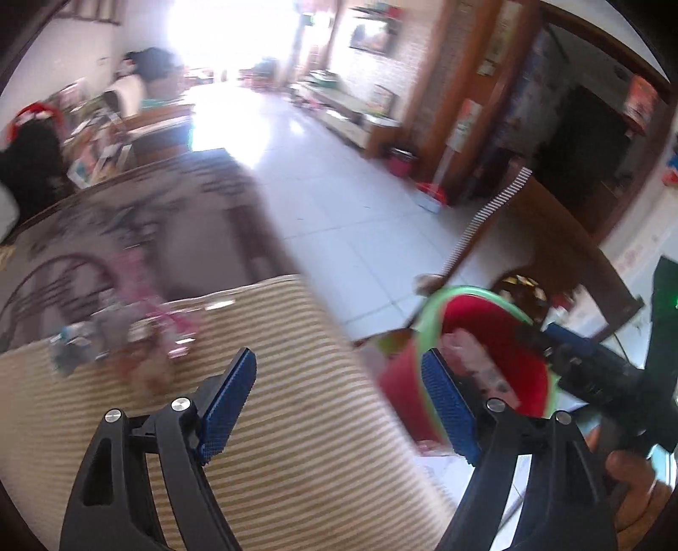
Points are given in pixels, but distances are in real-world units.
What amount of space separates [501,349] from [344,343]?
0.277 meters

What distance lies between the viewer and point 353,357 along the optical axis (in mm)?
310

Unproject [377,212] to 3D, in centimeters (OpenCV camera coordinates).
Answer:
(27.0, -52.2, 177.7)

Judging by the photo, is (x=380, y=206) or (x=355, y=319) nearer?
(x=355, y=319)

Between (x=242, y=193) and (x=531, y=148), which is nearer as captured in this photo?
(x=242, y=193)

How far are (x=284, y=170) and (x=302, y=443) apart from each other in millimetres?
2017

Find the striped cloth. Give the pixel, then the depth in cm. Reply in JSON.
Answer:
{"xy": [276, 403], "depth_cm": 24.4}

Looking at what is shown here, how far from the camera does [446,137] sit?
1.832 meters

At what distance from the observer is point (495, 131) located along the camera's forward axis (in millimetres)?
1550

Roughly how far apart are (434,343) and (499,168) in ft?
8.561

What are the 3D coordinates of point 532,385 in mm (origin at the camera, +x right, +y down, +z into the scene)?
(297, 152, 298)

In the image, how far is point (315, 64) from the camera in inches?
110.41

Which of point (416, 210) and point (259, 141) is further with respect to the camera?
point (259, 141)

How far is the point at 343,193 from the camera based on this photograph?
5.996ft

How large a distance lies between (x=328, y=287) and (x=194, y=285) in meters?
0.985

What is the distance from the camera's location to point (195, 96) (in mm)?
3002

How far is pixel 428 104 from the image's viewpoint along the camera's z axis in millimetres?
1799

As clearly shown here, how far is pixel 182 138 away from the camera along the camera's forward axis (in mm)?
1410
